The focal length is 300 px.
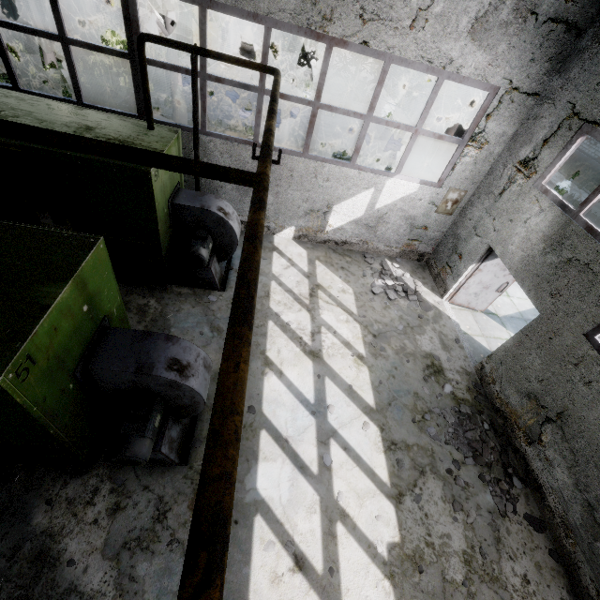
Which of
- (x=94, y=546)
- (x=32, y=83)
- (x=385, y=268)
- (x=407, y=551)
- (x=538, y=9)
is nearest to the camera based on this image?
(x=94, y=546)

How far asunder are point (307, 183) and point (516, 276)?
5.71m

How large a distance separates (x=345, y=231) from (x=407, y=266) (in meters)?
2.53

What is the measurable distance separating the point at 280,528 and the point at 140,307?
5.21 m

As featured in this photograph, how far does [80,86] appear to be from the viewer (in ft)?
22.3

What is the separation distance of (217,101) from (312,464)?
1947 cm

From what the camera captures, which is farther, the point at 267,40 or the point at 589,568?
the point at 267,40

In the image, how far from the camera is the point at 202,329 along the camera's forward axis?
22.2 ft

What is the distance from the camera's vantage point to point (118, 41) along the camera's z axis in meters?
20.2

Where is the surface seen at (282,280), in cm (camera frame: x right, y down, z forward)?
(-49, -54, 841)

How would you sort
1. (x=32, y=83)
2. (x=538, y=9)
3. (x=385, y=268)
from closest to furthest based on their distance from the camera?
1. (x=538, y=9)
2. (x=385, y=268)
3. (x=32, y=83)

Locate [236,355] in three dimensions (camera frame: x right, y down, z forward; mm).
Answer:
(-286, 252, 1356)

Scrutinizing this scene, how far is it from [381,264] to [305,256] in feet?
8.54

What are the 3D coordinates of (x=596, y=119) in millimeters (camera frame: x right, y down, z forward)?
(5621, -3419, 5684)

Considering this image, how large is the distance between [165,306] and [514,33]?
9.44m

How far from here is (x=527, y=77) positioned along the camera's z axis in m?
6.73

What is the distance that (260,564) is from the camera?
434cm

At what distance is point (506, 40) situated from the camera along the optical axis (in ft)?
20.5

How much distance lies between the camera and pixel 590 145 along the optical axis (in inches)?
1116

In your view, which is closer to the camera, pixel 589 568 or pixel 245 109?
pixel 589 568

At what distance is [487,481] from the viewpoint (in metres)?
5.88

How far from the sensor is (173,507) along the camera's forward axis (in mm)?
4551

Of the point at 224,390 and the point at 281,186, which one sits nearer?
the point at 224,390
